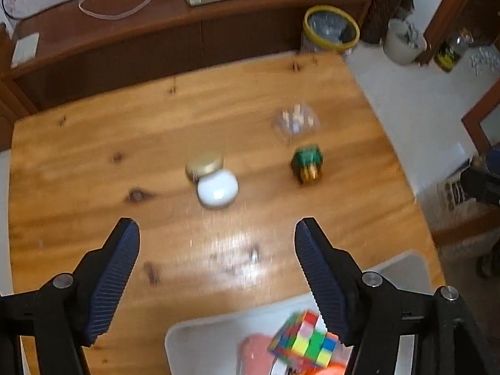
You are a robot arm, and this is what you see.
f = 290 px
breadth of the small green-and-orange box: 4.4 cm
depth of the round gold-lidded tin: 37.0 cm
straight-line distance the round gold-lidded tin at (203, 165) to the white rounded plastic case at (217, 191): 3.8 cm
